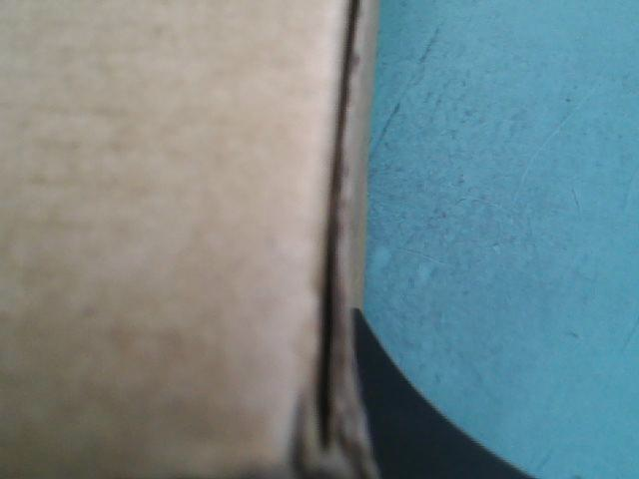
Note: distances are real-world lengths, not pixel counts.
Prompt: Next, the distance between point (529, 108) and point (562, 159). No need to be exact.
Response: 3 cm

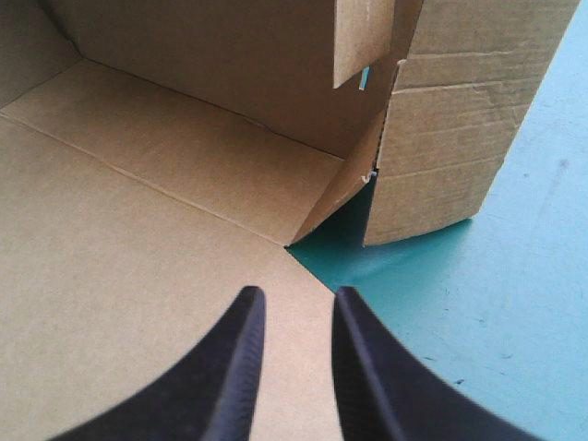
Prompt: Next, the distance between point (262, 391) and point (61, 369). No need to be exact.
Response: 11 cm

